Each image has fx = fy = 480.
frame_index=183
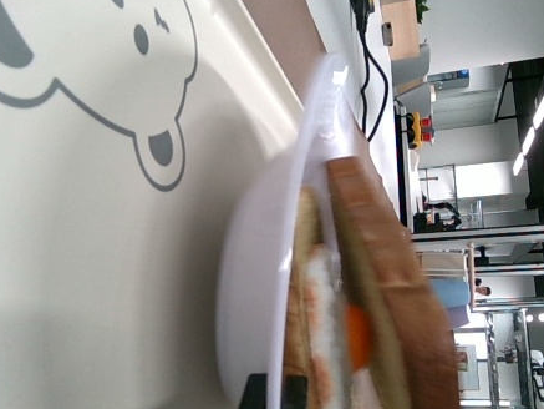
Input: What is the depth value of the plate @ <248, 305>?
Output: approximately 16.9 centimetres
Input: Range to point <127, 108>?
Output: approximately 17.0 centimetres
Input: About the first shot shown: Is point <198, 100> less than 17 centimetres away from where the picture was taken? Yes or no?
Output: no
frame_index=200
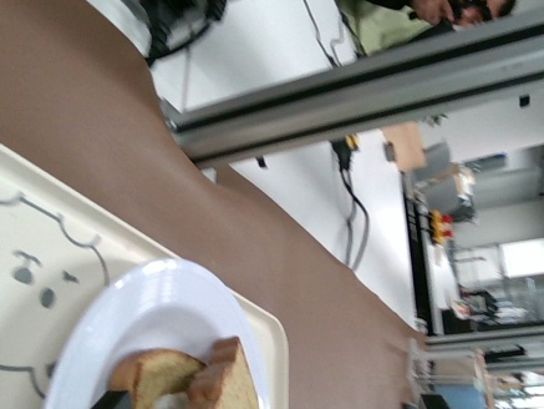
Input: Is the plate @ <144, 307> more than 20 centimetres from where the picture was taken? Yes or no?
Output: yes
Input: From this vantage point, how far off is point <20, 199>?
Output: approximately 26.5 centimetres
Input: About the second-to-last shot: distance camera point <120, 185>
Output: approximately 16.1 centimetres
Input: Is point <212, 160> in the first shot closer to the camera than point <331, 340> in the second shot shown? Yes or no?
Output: yes
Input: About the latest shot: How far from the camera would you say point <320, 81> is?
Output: approximately 35.9 centimetres
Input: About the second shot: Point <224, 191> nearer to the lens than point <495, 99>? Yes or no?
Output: no
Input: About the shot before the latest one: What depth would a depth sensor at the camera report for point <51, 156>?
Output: approximately 13.5 centimetres
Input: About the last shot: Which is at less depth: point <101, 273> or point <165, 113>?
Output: point <101, 273>
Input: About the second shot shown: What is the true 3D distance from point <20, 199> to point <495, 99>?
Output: approximately 29.8 centimetres
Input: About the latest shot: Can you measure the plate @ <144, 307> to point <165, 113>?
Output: approximately 17.3 centimetres
